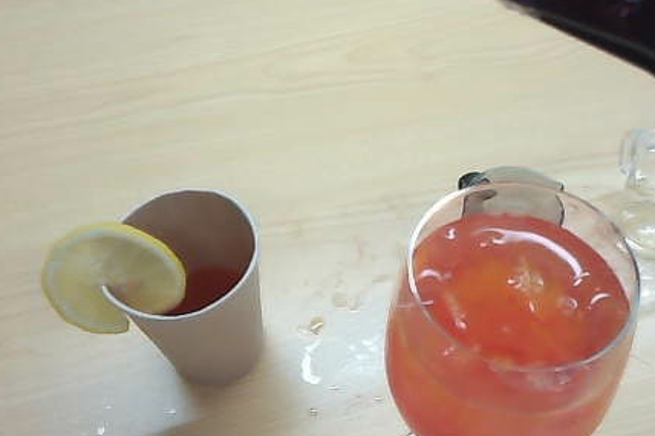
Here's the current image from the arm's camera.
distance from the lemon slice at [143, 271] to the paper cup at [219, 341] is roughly 50 mm
